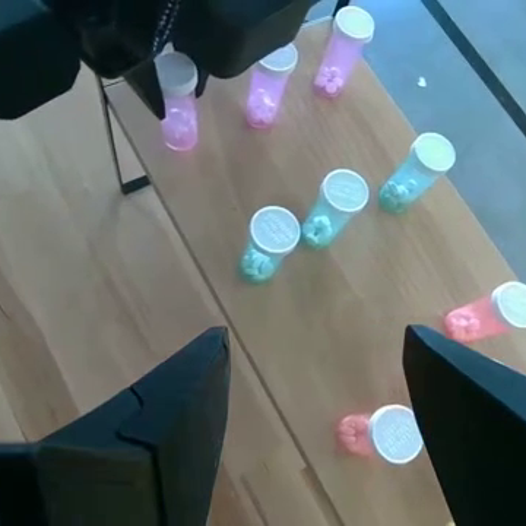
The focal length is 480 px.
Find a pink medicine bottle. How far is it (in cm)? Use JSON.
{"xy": [272, 72], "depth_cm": 28.4}
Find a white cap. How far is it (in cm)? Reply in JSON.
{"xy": [515, 301], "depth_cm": 26.0}
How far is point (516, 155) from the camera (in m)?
1.708
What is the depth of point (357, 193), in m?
0.263
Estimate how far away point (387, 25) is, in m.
1.790
